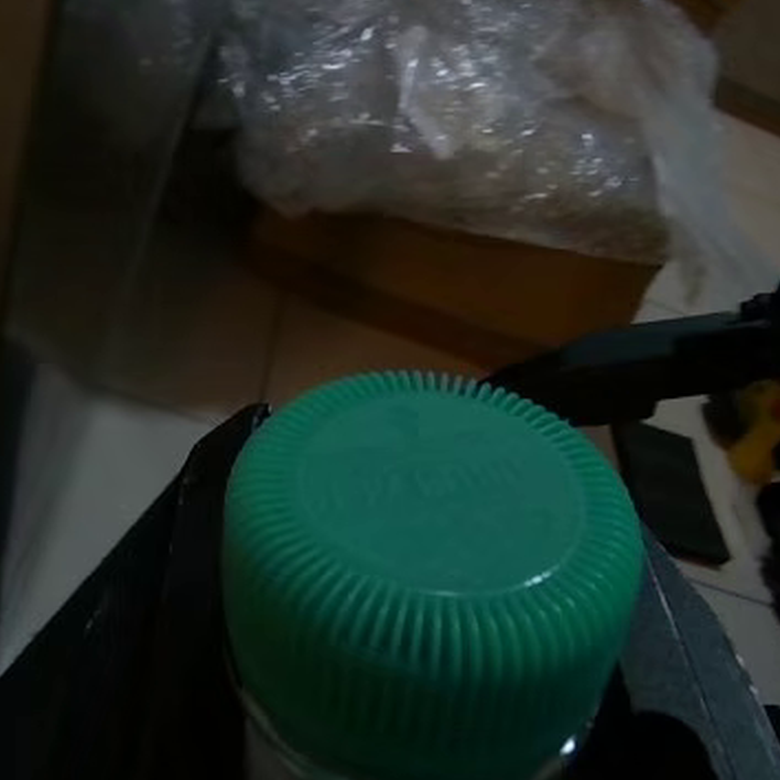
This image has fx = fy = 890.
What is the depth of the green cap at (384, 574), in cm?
6.5
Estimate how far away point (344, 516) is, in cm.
6.6
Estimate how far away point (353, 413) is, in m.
0.074
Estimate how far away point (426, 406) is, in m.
0.074
